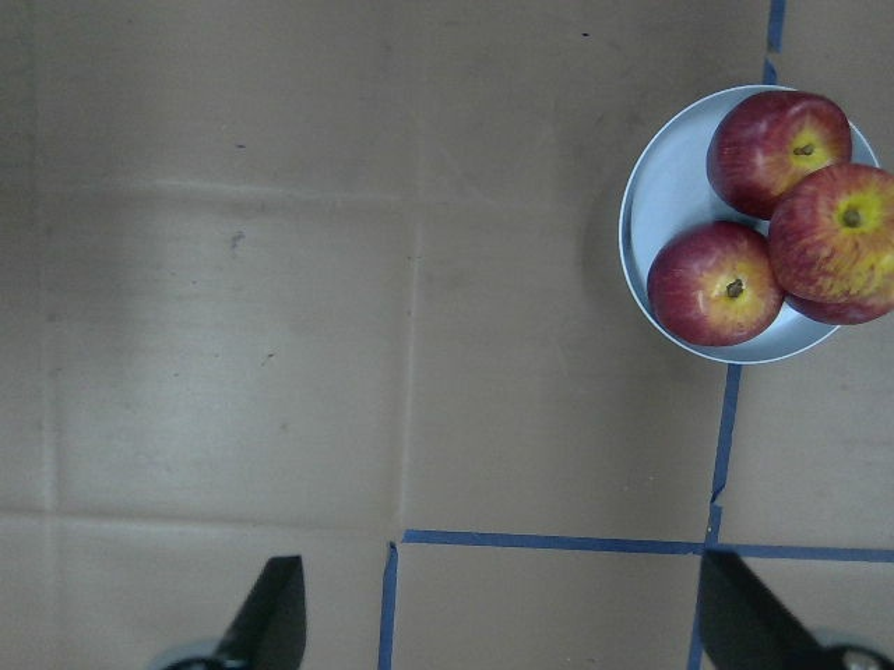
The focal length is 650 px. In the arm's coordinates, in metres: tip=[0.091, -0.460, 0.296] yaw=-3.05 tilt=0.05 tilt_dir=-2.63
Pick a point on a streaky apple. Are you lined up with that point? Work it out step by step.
Streaky apple: pixel (777, 136)
Where the gripper would land: (452, 383)
Offset right in the picture ≈ 0.185 m
Offset up in the picture ≈ 0.150 m
Picture right, in the arm's axes = (cos(yaw), sin(yaw)) = (cos(-3.05), sin(-3.05)) = (-0.996, -0.091)
Picture up, in the arm's axes = (-sin(yaw), cos(yaw)) = (0.091, -0.996)
Move = offset right · picture right + offset up · picture up = 0.185 · (-0.996, -0.091) + 0.150 · (0.091, -0.996) = (-0.171, -0.166) m
Target = tip + move = (0.091, -0.460) + (-0.171, -0.166) = (-0.080, -0.626) m
Length of the move = √((-0.171)² + (-0.166)²) = 0.238 m
Lined up (within 0.02 m)? 0.238 ≥ 0.02, so no
